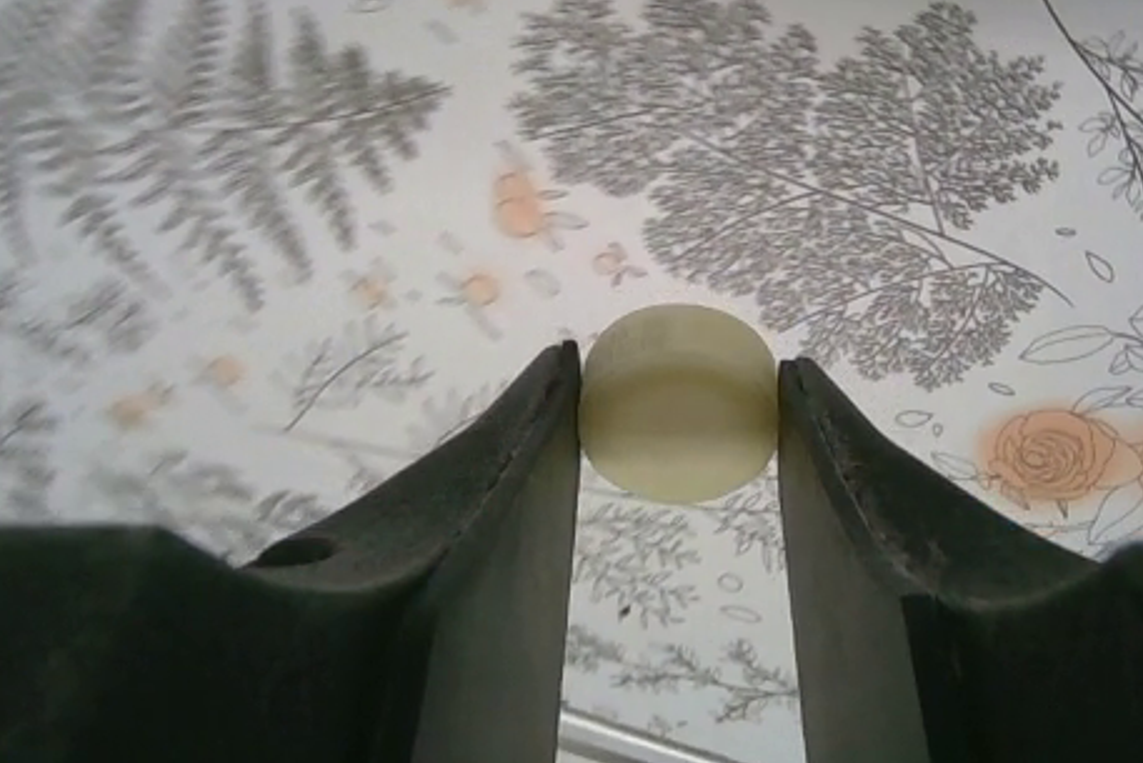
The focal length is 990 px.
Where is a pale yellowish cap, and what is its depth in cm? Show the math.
Position in the image: (679, 396)
Endpoints: (677, 303), (677, 504)
Size in the image = 504 - 303 = 201 px
Physical size ≈ 3.0 cm
Distance from the camera = focal length · physical size / size in the image = 990 · 3.0 / 201 = 14.8 cm
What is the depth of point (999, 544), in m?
0.077
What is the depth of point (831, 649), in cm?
9.2
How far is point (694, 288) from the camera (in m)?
0.239
